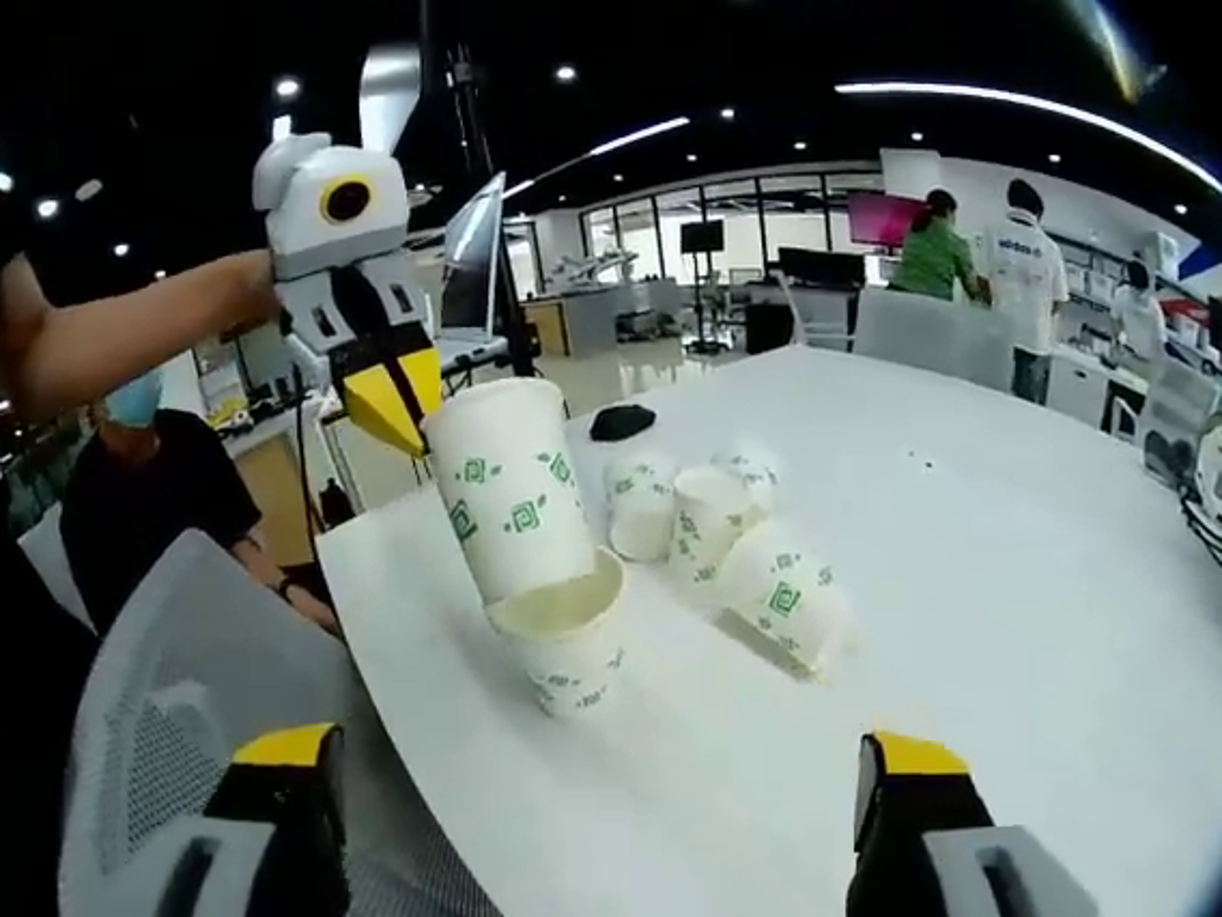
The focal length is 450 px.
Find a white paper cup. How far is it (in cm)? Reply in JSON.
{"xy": [713, 502], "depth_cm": 29.6}
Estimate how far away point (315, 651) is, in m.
0.295
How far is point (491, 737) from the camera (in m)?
0.249
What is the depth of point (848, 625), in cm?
23.9
